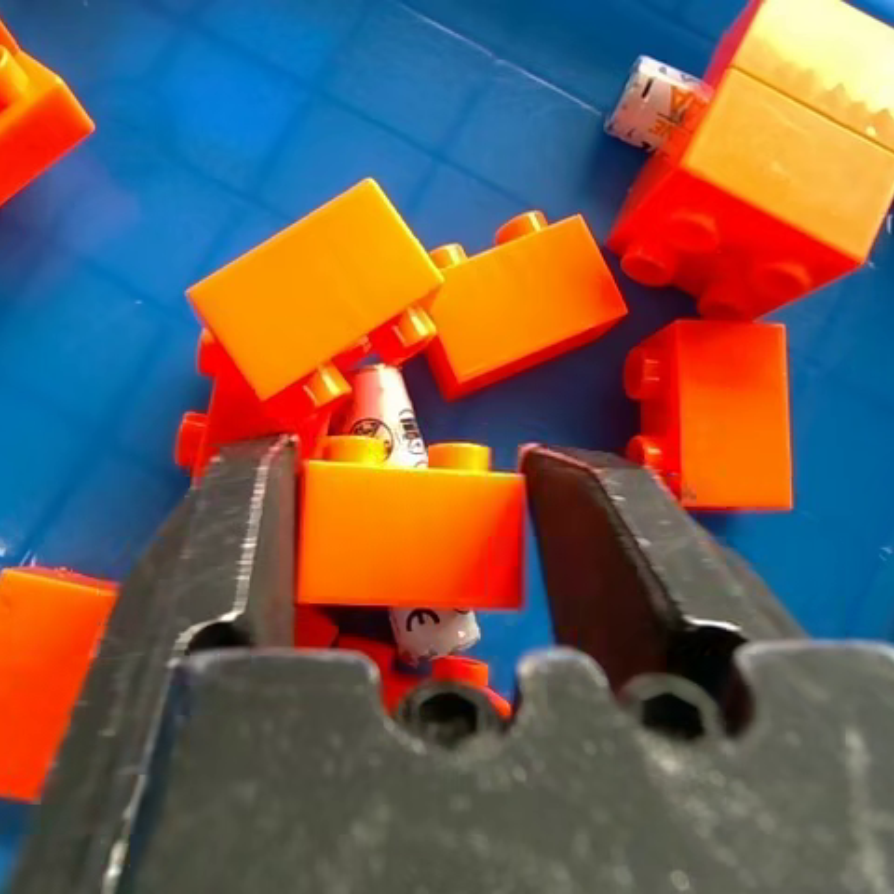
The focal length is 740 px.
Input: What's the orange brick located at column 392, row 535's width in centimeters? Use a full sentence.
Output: The true width of the orange brick located at column 392, row 535 is 1.8 cm.
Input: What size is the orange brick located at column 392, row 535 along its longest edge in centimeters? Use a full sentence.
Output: At full length, the orange brick located at column 392, row 535 measures close to 2.9 cm.
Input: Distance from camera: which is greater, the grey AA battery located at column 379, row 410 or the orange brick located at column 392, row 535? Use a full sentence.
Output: As for the grey AA battery located at column 379, row 410 and the orange brick located at column 392, row 535, the farther away is the grey AA battery.
